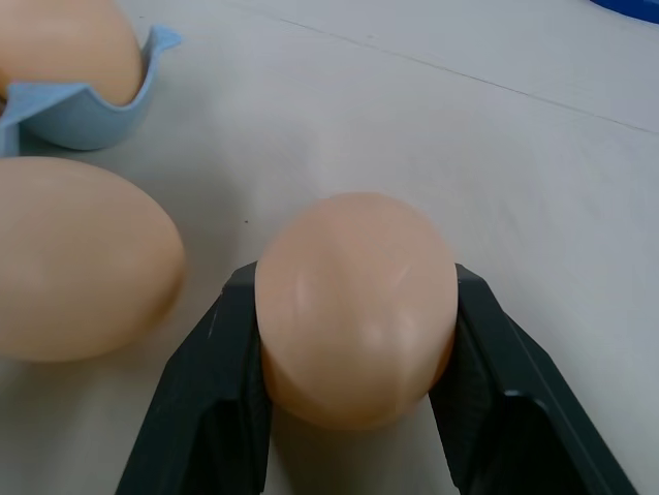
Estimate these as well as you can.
Question: Which is nearer to the camera, would you say: the loose egg at (355,305) or pixel (102,61)?
Answer: The loose egg at (355,305).

Question: What's the camera depth reading for pixel (428,363)?
Answer: Approximately 6.5 cm.

Question: What's the camera's distance to pixel (391,300)?
Answer: Approximately 6.3 cm.

Question: In this photo, does pixel (581,411) lie less than 10 cm from the point the shot was taken from? Reply YES or NO.
Answer: YES.

Question: Can you tell how far pixel (335,222) is from the camera?
Answer: Approximately 7.1 cm.

